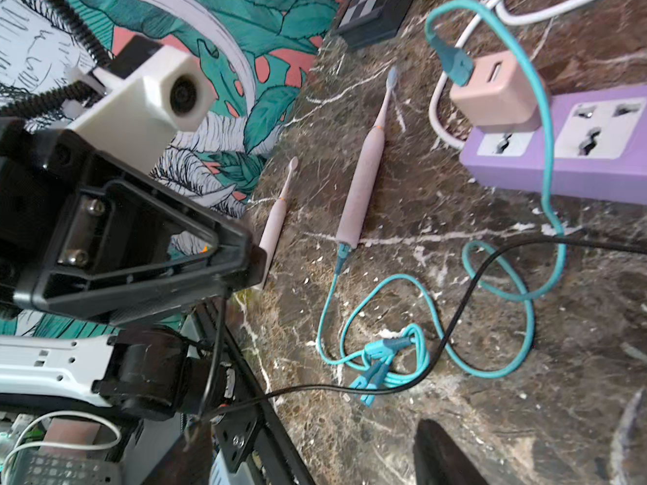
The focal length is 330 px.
In terms of horizontal position, does the smaller toothbrush near column 279, row 211 sit left of the gripper? Write 1 for yes and 0 for no. -> 1
Which way along the left-right axis of the frame is the hand from the larger toothbrush near column 373, row 146? -> left
would the gripper's fingertips end up short of the smaller toothbrush near column 279, row 211 after going 100 cm forward? Write 1 for yes and 0 for no. -> 0
